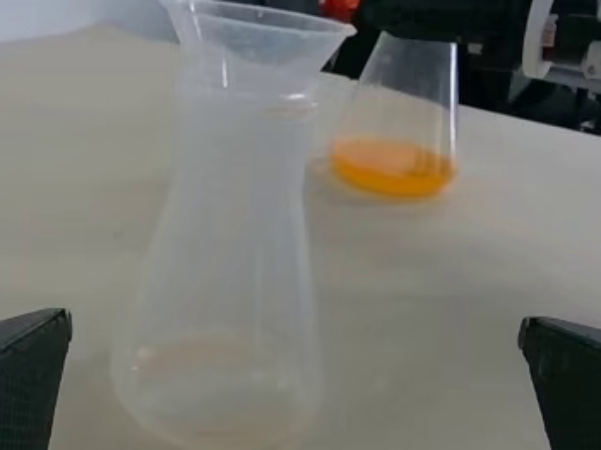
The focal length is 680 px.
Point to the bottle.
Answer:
(221, 300)

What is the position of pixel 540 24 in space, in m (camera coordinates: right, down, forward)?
(0.126, -0.105, 0.378)

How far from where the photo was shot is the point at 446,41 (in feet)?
1.331

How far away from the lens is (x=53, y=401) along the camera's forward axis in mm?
91

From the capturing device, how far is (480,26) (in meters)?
0.389

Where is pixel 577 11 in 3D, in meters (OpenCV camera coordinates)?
(0.144, -0.111, 0.375)

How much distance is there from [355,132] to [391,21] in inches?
2.98

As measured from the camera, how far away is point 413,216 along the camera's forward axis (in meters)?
0.460

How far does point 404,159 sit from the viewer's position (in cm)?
44.6

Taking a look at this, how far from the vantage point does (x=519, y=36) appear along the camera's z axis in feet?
1.261

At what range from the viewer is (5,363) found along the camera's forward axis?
0.072 metres

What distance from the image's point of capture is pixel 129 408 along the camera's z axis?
0.239 metres

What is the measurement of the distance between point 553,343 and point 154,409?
0.575 ft

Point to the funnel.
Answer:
(252, 40)

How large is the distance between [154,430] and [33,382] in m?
0.160
